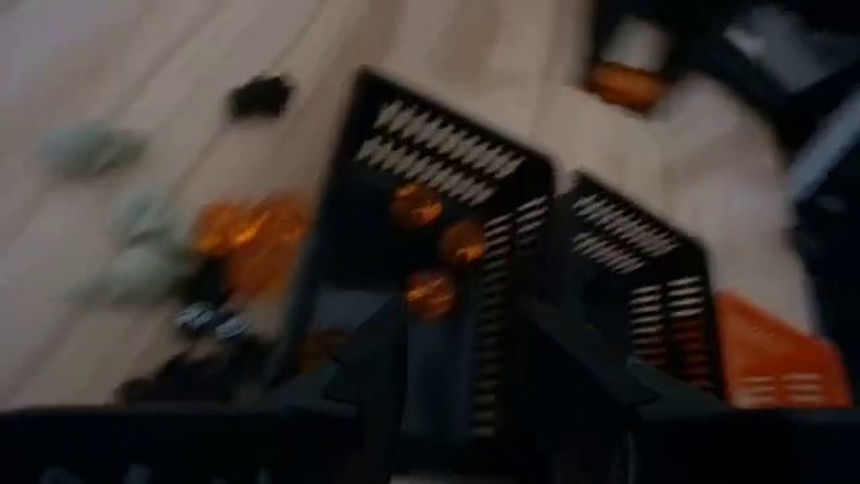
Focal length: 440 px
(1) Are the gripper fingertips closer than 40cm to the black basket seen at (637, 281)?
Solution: yes
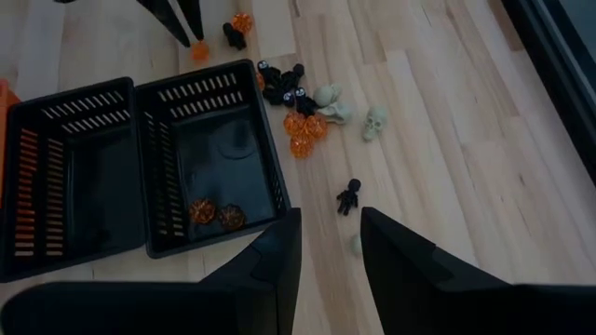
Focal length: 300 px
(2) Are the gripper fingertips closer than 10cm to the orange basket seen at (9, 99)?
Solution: no
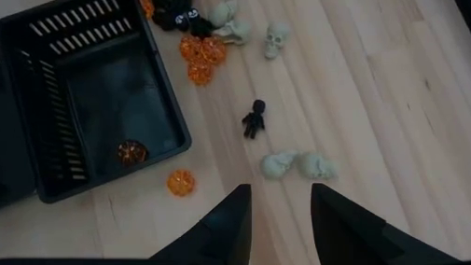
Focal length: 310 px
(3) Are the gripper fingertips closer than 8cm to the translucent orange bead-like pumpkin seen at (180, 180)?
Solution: no
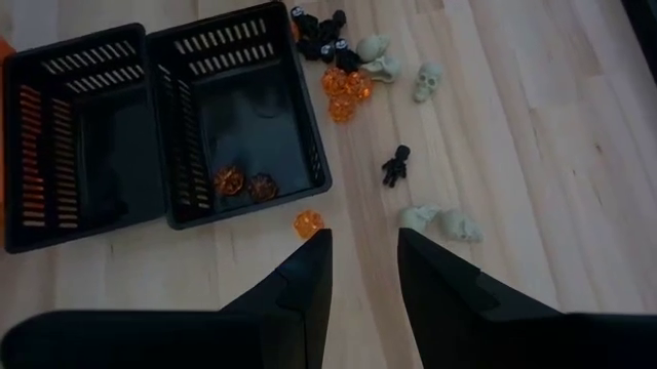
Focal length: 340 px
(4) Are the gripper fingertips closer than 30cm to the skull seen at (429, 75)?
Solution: yes
